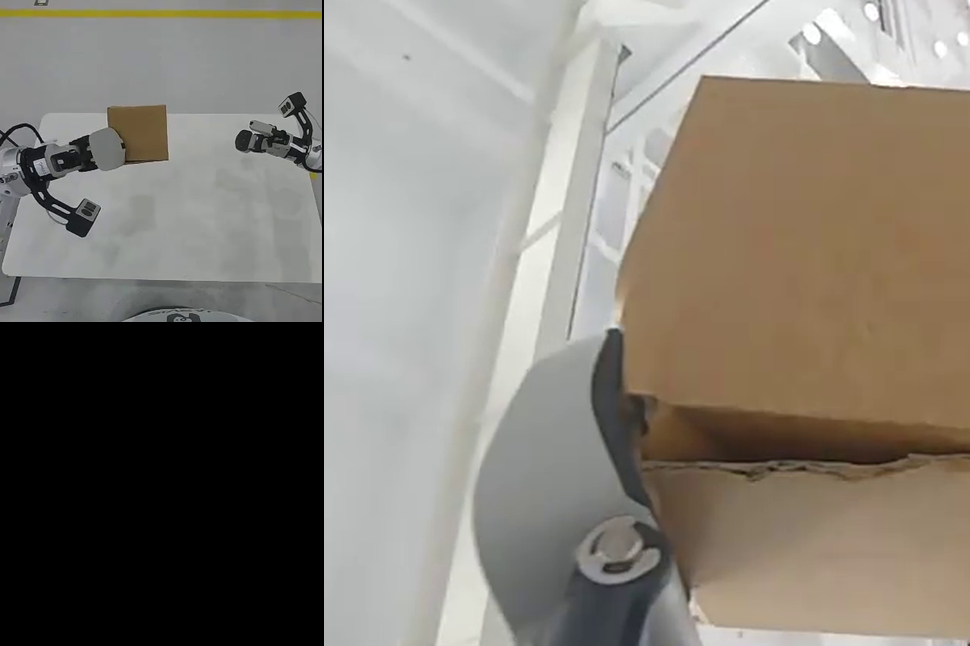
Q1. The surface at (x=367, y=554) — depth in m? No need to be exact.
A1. 7.7

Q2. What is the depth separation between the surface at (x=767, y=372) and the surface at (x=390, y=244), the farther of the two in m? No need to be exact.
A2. 8.6

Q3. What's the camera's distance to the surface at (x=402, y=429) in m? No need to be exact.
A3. 8.2

